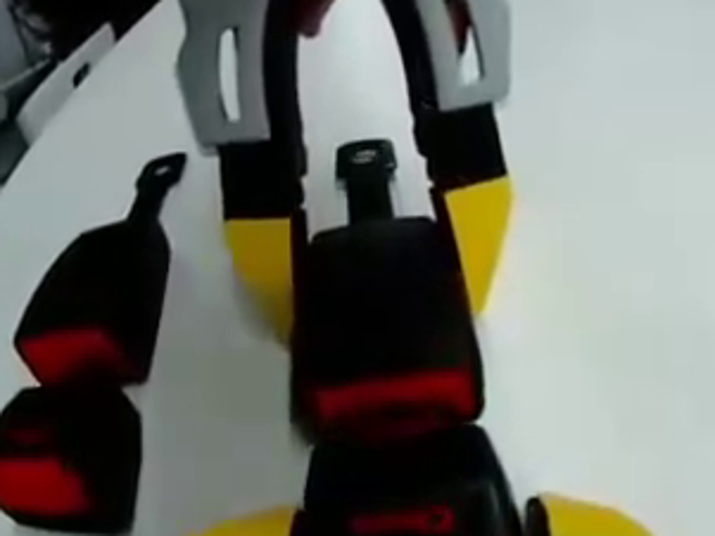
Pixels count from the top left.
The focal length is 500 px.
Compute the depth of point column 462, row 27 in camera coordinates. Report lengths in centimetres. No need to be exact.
13 centimetres
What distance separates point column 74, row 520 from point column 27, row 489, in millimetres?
17 millimetres
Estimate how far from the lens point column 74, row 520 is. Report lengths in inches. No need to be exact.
5 inches
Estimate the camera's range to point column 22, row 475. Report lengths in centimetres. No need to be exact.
11 centimetres
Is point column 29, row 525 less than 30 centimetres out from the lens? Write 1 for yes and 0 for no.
1
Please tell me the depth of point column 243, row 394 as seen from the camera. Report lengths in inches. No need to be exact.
6 inches
